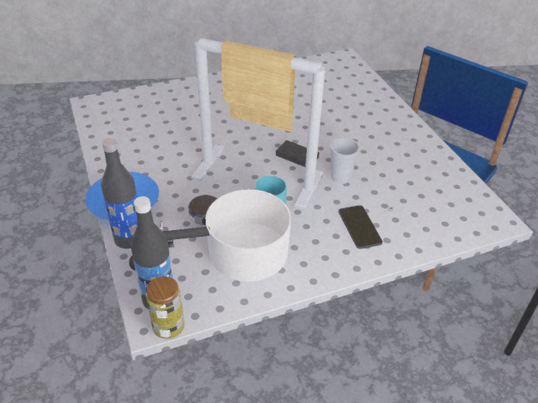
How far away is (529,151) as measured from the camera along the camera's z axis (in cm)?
323.8

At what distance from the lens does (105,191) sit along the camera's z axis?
4.344 feet

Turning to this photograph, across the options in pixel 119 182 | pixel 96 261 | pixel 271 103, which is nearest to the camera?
pixel 119 182

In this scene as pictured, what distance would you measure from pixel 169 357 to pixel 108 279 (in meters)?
0.490

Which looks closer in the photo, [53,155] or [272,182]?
[272,182]

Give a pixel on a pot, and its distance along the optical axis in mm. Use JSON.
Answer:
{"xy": [245, 230], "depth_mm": 1492}

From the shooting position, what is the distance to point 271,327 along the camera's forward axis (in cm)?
235.6

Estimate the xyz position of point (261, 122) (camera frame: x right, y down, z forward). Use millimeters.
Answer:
(-19, -211, 1549)

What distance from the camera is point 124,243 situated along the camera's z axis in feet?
4.691

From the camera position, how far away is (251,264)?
133.3cm

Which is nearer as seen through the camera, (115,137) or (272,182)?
(272,182)

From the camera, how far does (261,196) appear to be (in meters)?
1.445

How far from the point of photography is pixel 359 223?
4.960 feet

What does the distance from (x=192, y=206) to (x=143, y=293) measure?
31.1cm

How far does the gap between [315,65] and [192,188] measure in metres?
0.499

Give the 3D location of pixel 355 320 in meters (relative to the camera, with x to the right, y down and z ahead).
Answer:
(0.352, 0.486, 2.387)

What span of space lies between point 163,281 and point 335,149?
66.2 cm

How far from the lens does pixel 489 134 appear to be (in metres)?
2.355
